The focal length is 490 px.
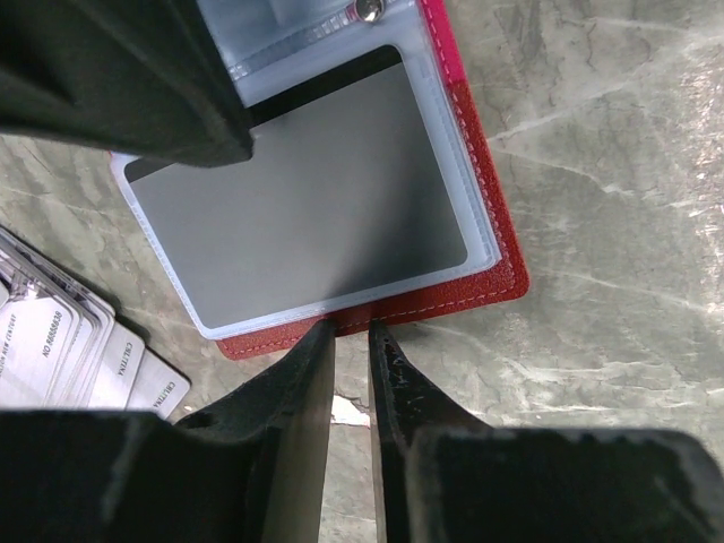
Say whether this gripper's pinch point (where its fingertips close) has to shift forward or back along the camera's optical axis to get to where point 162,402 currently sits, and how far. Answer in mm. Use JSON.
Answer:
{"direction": "forward", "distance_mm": 42}

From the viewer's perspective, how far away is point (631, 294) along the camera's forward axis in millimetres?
126

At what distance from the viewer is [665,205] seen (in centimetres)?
11.4

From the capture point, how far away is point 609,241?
0.399 feet

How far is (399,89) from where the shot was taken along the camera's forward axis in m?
0.11

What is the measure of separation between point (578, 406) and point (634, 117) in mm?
84

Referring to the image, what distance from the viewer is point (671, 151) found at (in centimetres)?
10.9

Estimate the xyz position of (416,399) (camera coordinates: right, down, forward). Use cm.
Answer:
(1.0, 2.2, 8.5)

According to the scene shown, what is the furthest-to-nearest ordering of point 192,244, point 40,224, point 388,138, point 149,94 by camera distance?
point 40,224
point 192,244
point 388,138
point 149,94

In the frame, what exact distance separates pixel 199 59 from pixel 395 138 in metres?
0.05

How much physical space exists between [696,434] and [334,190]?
126mm

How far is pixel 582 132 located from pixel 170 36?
89mm

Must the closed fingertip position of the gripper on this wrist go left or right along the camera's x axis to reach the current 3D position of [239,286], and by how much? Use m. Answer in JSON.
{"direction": "left", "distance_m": 0.032}

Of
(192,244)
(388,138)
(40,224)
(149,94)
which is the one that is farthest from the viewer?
(40,224)

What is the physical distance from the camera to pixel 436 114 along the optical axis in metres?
0.11

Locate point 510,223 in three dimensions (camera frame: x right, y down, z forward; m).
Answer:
(0.038, -0.012, 0.123)

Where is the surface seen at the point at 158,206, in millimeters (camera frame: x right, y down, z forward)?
(-56, -18, 137)

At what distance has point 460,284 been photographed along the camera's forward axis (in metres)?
0.13

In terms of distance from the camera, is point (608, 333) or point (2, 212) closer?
point (608, 333)

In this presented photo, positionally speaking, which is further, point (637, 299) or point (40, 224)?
point (40, 224)

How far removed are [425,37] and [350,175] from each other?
35 millimetres

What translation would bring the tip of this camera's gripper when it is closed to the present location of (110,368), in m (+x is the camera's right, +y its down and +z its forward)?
(-0.092, 0.018, 0.037)

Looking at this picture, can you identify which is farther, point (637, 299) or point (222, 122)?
point (637, 299)

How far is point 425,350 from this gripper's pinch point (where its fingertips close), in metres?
0.02

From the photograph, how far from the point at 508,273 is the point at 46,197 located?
5.90 inches

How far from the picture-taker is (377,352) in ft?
0.37

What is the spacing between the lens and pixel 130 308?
0.576 ft
